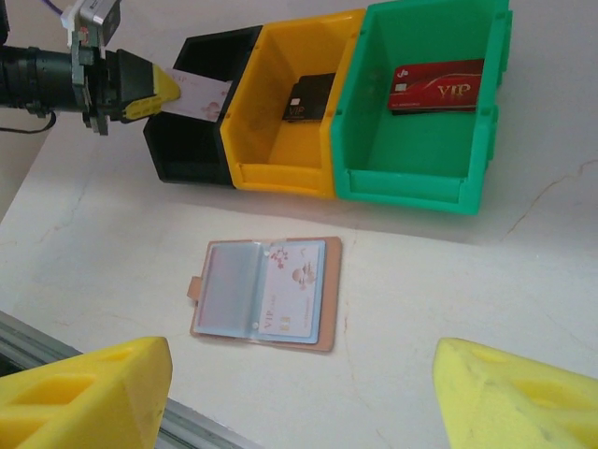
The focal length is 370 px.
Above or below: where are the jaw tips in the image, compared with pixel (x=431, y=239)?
below
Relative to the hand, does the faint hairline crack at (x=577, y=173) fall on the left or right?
right
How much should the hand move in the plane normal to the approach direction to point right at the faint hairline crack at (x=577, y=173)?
0.218 metres right and 0.021 metres down
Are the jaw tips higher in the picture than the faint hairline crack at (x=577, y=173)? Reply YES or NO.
NO
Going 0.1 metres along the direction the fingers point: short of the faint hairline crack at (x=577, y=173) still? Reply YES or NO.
YES
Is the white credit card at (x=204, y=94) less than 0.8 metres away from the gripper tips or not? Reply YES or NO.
YES
